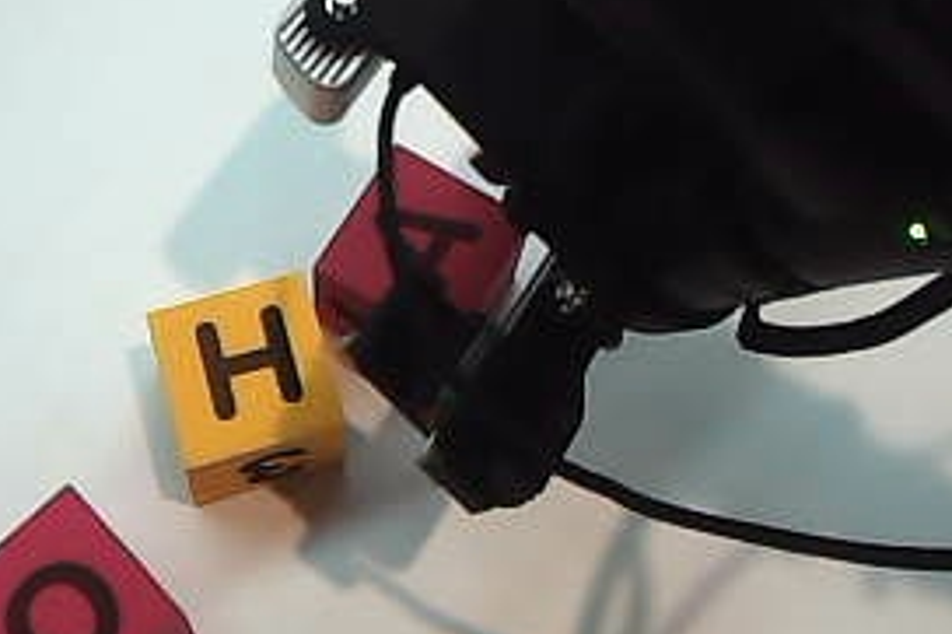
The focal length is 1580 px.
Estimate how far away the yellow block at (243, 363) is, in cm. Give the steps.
Physical size ≈ 5.9 cm
Endpoints: (224, 292), (274, 478)
Apparent size = √((274 − 224)² + (478 − 292)²) = 193 px
Distance from the camera = focal length × physical size / apparent size = 1580 × 5.9 / 193 = 48.3 cm
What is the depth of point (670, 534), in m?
0.513
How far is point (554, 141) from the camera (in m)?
0.371
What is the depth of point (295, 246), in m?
0.549
